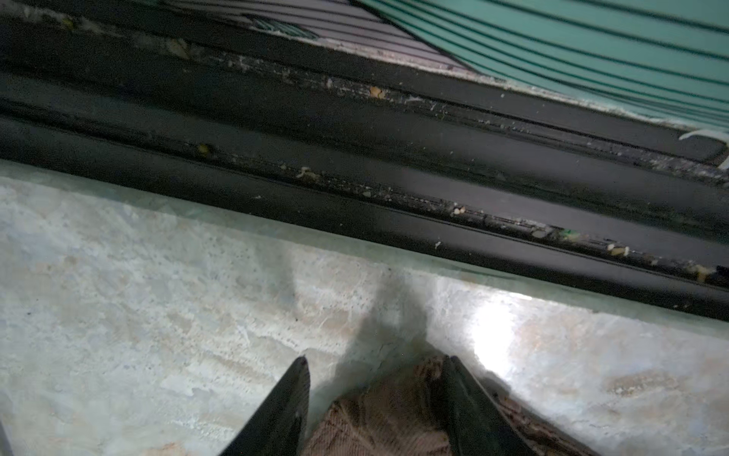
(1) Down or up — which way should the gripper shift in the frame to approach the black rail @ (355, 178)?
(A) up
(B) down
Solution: A
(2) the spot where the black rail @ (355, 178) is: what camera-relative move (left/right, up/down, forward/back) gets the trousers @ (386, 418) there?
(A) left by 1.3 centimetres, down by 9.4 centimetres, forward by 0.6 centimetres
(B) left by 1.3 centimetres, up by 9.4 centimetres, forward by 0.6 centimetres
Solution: B
